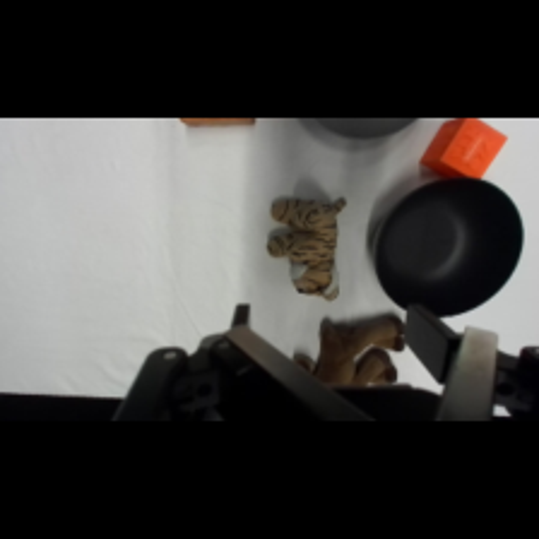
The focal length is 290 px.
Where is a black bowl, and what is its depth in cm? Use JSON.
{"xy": [448, 249], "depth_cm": 42.6}
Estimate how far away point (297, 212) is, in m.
0.382
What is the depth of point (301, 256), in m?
0.384
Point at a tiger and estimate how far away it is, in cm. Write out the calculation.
Position in the image: (306, 244)
Opposite edges: (300, 292), (308, 198)
Size in pixels = sqrt((308 - 300)^2 + (292 - 198)^2) = 94 px
Actual size: about 12.5 cm
Depth = focal length * actual size / size in pixels = 290 * 12.5 / 94 = 38.6 cm
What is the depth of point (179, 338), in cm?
47.8
